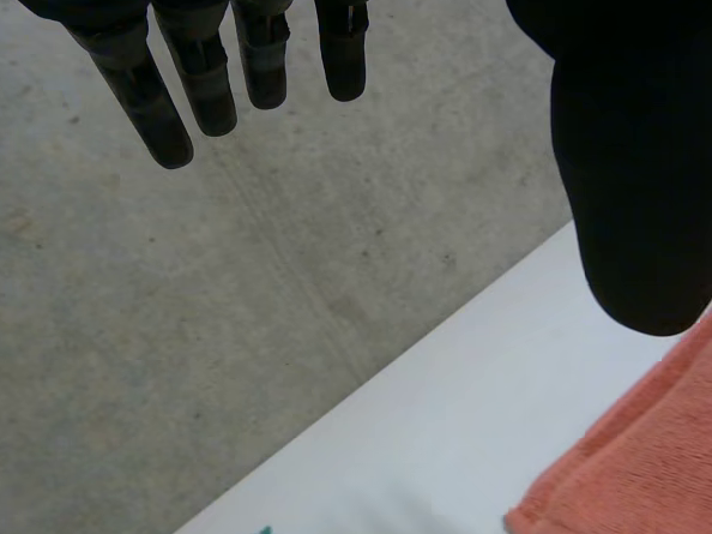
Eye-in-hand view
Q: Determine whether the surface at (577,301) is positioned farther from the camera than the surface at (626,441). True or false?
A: True.
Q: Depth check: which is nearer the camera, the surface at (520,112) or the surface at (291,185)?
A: The surface at (291,185).
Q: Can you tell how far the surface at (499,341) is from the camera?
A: 20.9 in.
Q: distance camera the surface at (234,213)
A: 24.7 in.
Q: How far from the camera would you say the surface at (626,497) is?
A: 10.2 in.
